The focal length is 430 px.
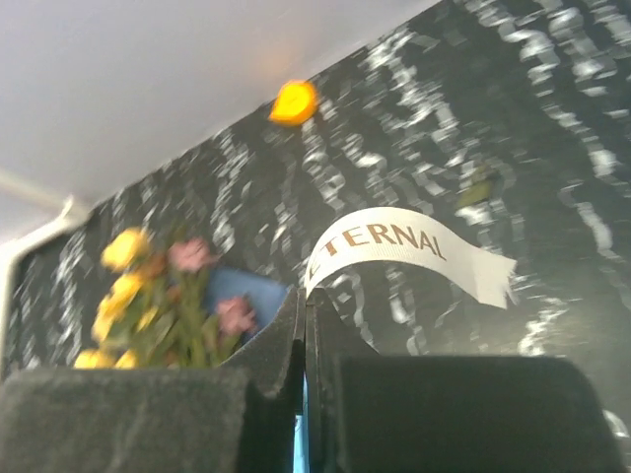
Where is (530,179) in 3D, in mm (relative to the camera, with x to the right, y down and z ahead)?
(217, -57, 429)

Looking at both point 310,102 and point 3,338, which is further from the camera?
point 3,338

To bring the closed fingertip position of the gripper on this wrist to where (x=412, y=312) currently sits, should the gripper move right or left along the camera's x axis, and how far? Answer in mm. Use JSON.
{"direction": "right", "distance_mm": 107}

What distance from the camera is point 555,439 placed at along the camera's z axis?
3.0 centimetres

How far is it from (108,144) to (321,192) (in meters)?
0.34

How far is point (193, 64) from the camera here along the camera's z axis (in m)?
0.56

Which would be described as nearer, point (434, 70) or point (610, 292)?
point (610, 292)

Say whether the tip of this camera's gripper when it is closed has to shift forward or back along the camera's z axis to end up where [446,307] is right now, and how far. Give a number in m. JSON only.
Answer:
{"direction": "forward", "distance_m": 0.273}

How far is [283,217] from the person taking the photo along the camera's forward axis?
548 mm

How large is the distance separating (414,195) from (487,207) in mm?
79

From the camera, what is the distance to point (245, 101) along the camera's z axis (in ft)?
2.06

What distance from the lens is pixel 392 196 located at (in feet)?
1.61

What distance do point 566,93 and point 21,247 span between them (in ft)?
2.80

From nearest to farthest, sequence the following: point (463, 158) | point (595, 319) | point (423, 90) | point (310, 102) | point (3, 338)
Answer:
point (595, 319) → point (463, 158) → point (423, 90) → point (310, 102) → point (3, 338)

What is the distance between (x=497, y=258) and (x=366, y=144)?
0.21m

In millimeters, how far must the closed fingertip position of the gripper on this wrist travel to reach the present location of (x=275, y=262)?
382

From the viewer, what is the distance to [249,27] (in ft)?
1.74

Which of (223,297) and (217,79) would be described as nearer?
(223,297)

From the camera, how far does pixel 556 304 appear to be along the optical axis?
15.01 inches

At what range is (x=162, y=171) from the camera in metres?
0.69

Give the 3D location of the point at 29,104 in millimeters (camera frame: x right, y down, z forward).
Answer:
(-368, -169, 544)

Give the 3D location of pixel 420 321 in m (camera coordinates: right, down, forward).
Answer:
(0.105, 0.086, 0.429)

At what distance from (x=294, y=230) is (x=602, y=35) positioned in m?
0.40

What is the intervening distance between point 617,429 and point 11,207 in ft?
2.74

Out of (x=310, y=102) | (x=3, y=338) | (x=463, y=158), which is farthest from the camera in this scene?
(x=3, y=338)

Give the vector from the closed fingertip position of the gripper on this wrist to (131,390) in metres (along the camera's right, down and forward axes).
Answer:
(-0.005, -0.007, -0.117)

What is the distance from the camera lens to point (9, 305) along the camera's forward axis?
73.1 centimetres
